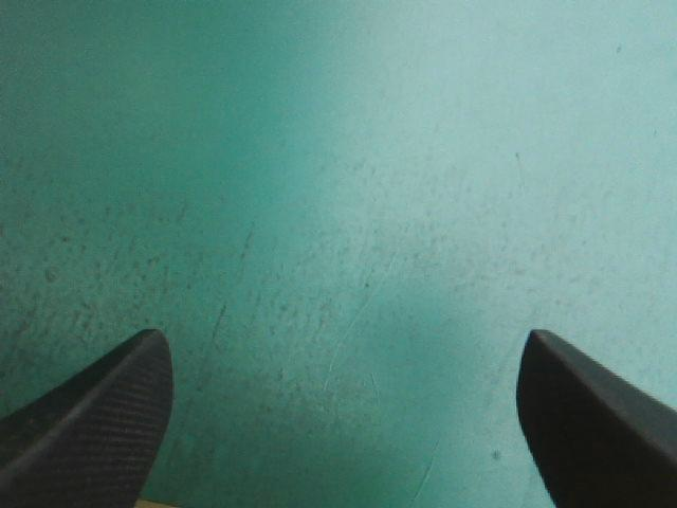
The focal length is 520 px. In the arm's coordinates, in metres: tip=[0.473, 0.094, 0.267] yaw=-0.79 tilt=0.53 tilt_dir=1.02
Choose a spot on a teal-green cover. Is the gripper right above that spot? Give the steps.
Teal-green cover: at (346, 195)
Where the gripper would land: (382, 333)
Gap right in the picture ~ -0.022 m
Gap up in the picture ~ 0.083 m
Picture right, in the arm's axes = (cos(yaw), sin(yaw)) = (cos(-0.79), sin(-0.79)) = (0.704, -0.710)
Picture up, in the arm's axes = (-sin(yaw), cos(yaw)) = (0.710, 0.704)
Move = gap right * picture right + gap up * picture up = -0.022 * (0.704, -0.710) + 0.083 * (0.710, 0.704) = (0.043, 0.074) m
New position = tip + move = (0.473, 0.094) + (0.043, 0.074) = (0.516, 0.168) m
Distance to move = sqrt(0.043**2 + 0.074**2) = 0.086 m
Lined up (within 0.02 m)? 0.086 >= 0.02, so no
